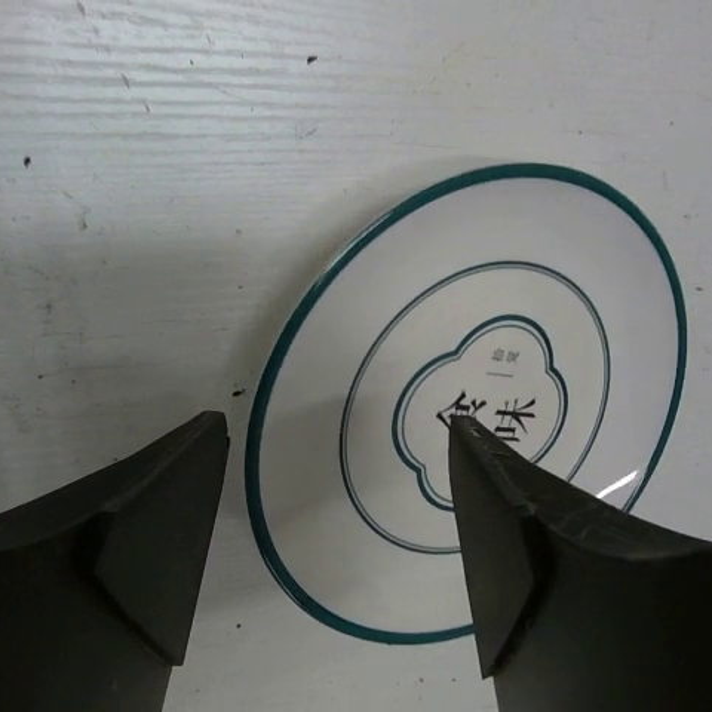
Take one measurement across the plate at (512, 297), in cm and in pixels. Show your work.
Real size ≈ 19.6 cm
Opposite edges: (260, 551), (662, 242)
Apparent size = √((662 - 260)² + (551 - 242)²) = 507 px
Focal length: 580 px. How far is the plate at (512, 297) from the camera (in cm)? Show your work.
Distance from the camera = focal length · real size / apparent size = 580 · 19.6 / 507 = 22.4 cm
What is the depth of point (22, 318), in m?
0.16
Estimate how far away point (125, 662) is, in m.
0.09
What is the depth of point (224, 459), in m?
0.15
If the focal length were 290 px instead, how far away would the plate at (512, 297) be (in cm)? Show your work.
Distance from the camera = focal length · real size / apparent size = 290 · 19.6 / 507 = 11.2 cm
